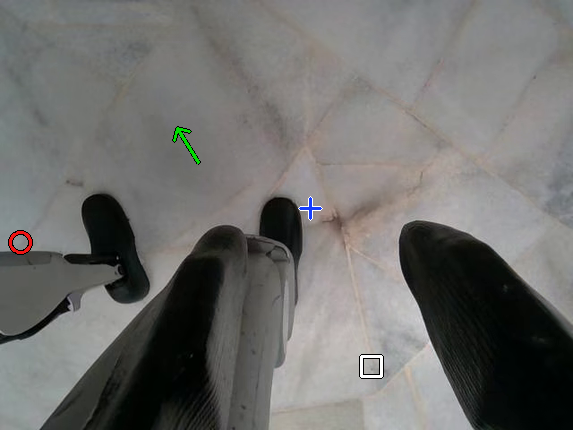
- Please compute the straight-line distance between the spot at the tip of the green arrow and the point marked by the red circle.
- It comes to 35.2 cm.
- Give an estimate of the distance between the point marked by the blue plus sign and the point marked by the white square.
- roughly 30.1 cm
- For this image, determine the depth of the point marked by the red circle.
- 64.5 cm from the camera.
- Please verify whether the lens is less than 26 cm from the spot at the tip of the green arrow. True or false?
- False
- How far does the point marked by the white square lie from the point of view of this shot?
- That's 63.8 cm.
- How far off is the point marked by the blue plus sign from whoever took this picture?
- Roughly 62.0 cm.
